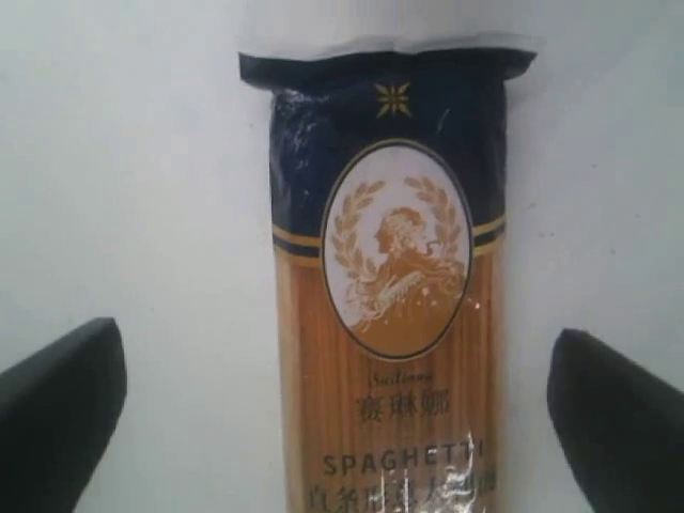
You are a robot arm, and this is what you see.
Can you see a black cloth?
no
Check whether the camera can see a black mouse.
no
Guess how far the spot at pixel column 643, row 81 is from the lens. Tell me briefly.
Close to 211 mm.
Locate a spaghetti pack and estimate the distance from the camera (millimetres).
column 384, row 268, 181 mm
Report the depth value at the spot at pixel column 231, row 24. Tell me briefly.
206 mm.
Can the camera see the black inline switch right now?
no
